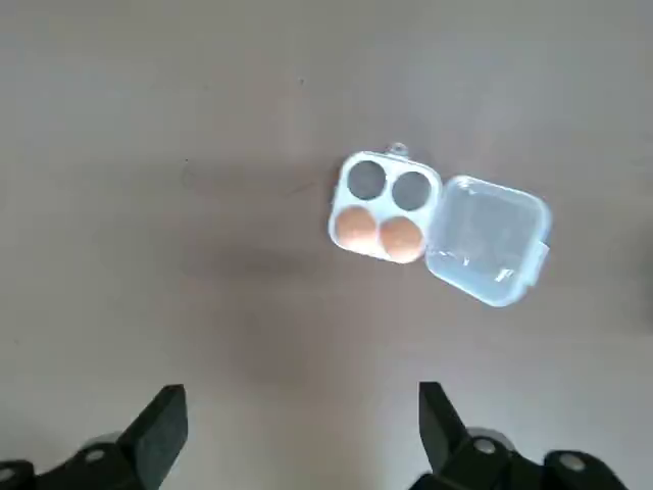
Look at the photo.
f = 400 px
Q1. i need the depth for the surface at (199, 401)
Tell me briefly.
A1. 52.0 cm.

Q2. Estimate depth: the surface at (254, 107). Tell me briefly.
A2. I'd estimate 41.9 cm.

Q3. Is the camera more than 20 cm away from the surface at (615, 18)? True or false?
A3. True.

Q4. How far from the camera would you say the surface at (295, 368) is? Tell me briefly.
A4. I'd say 49.1 cm.

